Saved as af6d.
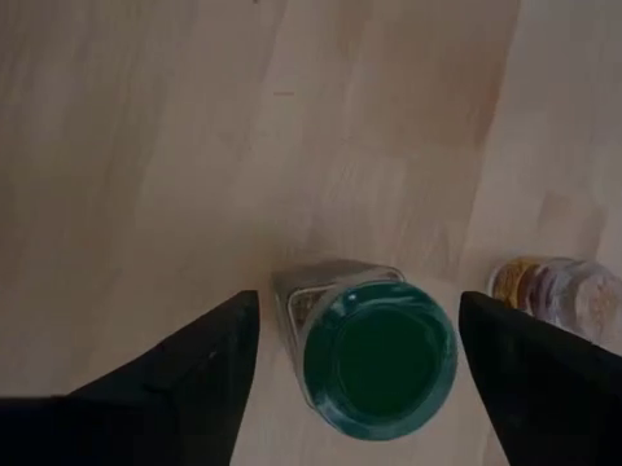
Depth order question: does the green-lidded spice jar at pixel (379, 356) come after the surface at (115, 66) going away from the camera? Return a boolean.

false

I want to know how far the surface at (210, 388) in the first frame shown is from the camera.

In camera coordinates, the surface at (210, 388) in the first frame shown has a depth of 72 mm.

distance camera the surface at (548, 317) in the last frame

The estimated depth of the surface at (548, 317) in the last frame from the camera is 188 mm.

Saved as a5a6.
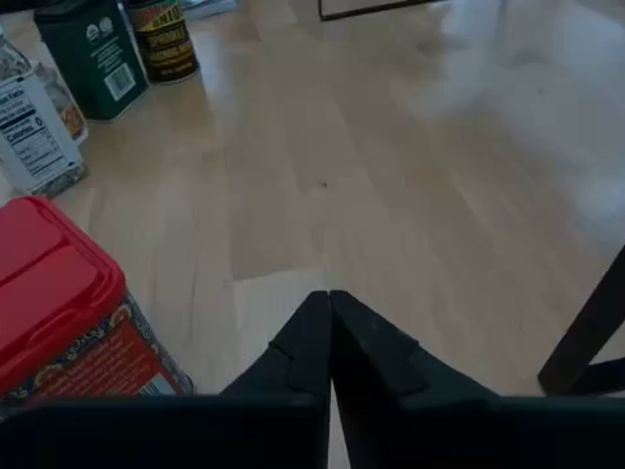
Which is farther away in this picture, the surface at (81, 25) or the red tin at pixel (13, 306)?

In this photo, of the surface at (81, 25) and the red tin at pixel (13, 306), the more distant one is the surface at (81, 25).

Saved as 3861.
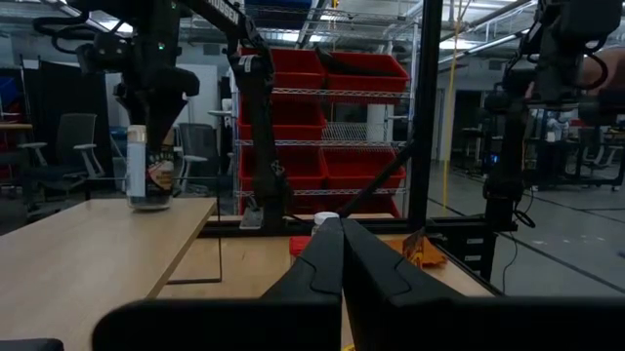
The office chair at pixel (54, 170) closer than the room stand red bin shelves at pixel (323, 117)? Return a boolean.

false

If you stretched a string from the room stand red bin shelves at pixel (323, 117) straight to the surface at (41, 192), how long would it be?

The distance separating the room stand red bin shelves at pixel (323, 117) and the surface at (41, 192) is roughly 3447 mm.

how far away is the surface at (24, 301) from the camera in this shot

The distance between the lens and the surface at (24, 301) is 208 mm.

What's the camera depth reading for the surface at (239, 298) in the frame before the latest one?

The surface at (239, 298) in the frame before the latest one has a depth from the camera of 206 mm.

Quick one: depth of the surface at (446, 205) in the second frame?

From where the picture was taken, the surface at (446, 205) in the second frame is about 240 mm away.

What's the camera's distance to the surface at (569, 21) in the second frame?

Seen from the camera, the surface at (569, 21) in the second frame lies at a depth of 387 mm.

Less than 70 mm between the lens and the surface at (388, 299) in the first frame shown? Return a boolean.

false

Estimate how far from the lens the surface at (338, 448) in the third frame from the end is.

The distance between the lens and the surface at (338, 448) in the third frame from the end is 223 mm.

